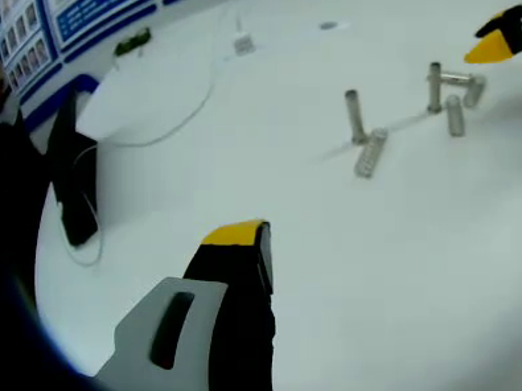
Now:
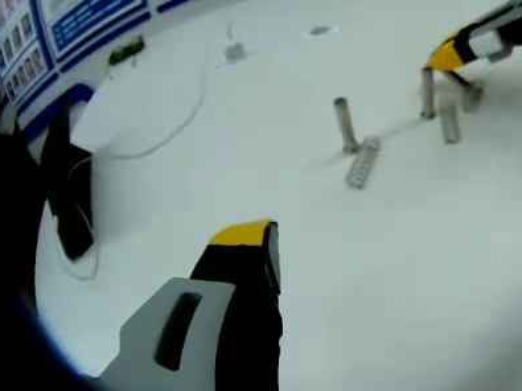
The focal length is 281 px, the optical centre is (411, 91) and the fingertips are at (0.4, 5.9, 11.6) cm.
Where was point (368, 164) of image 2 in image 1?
[376, 155]
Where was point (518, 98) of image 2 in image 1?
out of view
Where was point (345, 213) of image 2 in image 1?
[350, 203]
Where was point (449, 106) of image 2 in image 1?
[455, 101]
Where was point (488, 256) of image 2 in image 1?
[492, 250]
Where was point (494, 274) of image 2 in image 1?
[499, 268]
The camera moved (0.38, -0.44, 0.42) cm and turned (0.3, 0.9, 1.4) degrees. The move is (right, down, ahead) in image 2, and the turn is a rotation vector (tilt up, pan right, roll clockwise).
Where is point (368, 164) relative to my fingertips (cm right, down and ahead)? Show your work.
Match in image 1: (376, 155)
Lens distortion: small
Without the rotation = (376, 155) rotated by (-0.3, -0.9, -1.4) degrees = (373, 158)
Parallax in y = 158 − 164 = -6 px, too small to triangulate
Depth by eye ≈ 24.7 cm
Right of the camera ≈ -3.8 cm
Down from the camera ≈ 6.7 cm
Offset = (right, down, depth) − fingertips = (-3.8, 6.7, 24.7) − (0.4, 5.9, 11.6) = (-4.2, 0.8, 13.1) cm
Between the fingers? no
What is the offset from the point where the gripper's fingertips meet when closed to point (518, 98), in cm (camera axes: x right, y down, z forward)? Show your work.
Match in image 1: out of view, so can't triangulate
Depth by eye ≈ 32.0 cm
Right of the camera ≈ 12.9 cm
Down from the camera ≈ 0.9 cm
Offset = (right, down, depth) − fingertips = (12.9, 0.9, 32.0) − (0.4, 5.9, 11.6) = (12.5, -5.0, 20.4) cm
Between the fingers? no
